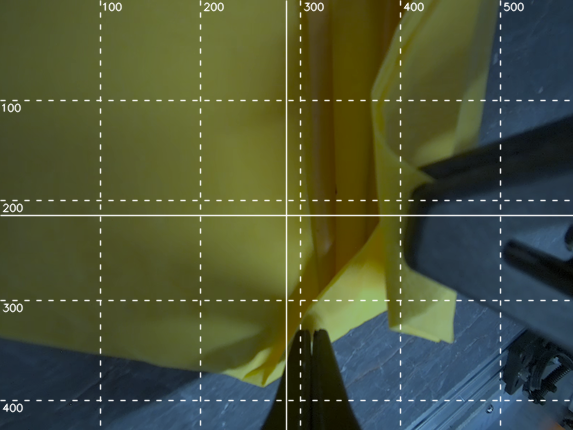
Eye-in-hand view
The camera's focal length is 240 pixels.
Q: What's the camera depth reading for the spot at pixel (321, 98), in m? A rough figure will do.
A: 0.08 m
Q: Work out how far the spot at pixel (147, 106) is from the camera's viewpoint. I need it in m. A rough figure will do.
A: 0.06 m
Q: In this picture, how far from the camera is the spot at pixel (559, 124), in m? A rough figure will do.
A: 0.04 m
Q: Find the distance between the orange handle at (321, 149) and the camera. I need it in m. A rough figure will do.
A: 0.08 m
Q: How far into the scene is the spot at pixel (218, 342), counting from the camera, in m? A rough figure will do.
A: 0.09 m
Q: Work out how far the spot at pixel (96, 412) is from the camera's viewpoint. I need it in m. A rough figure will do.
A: 0.09 m
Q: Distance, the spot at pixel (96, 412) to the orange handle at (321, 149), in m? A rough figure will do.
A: 0.11 m
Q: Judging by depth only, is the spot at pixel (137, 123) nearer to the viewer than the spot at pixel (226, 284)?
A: yes
